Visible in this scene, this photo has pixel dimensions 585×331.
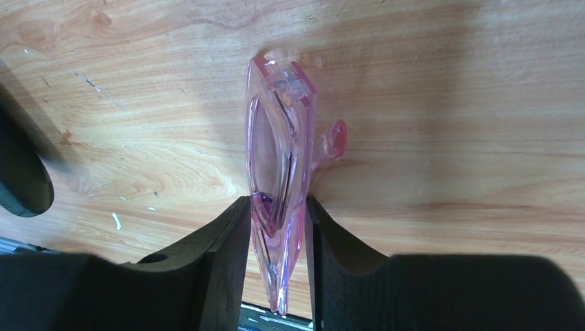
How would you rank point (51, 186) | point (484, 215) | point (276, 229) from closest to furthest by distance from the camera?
point (484, 215) → point (276, 229) → point (51, 186)

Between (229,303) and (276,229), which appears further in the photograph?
(276,229)

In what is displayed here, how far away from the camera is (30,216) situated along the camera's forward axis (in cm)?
20.6

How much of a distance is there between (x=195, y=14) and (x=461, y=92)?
0.091 meters

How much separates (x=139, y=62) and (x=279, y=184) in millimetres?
79

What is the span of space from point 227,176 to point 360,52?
0.097 m

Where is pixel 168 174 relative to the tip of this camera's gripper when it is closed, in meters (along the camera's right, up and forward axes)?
(-0.067, 0.013, 0.030)

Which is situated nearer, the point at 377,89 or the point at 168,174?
the point at 377,89

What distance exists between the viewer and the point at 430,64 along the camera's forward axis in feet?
0.285

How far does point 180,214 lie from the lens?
0.691 feet

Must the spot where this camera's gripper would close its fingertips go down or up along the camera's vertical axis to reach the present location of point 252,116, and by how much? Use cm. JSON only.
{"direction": "up", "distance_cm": 3.9}

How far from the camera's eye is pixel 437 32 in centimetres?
8.1

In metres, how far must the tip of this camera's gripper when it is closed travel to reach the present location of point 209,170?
0.043

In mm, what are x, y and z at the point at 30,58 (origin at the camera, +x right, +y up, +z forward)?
(-132, 53, 149)

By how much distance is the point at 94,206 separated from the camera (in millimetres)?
259

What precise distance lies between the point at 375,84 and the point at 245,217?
7.1 centimetres

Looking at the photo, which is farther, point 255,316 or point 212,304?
point 255,316

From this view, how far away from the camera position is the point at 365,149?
11.6 cm

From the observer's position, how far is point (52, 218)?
1.080 feet

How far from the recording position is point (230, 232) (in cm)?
9.5

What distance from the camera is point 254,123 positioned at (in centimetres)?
12.4

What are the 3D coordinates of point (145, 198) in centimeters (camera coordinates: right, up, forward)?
(-10.4, -2.5, 21.4)

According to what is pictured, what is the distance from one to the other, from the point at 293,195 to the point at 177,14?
3.28 inches

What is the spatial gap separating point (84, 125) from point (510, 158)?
0.693ft

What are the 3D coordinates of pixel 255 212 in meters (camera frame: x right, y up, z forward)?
(-0.016, -0.023, 0.142)

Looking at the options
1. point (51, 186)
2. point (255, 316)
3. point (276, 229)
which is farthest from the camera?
point (255, 316)

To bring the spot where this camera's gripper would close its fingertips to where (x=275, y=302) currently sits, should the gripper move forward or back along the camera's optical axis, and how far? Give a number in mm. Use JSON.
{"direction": "forward", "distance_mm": 22}
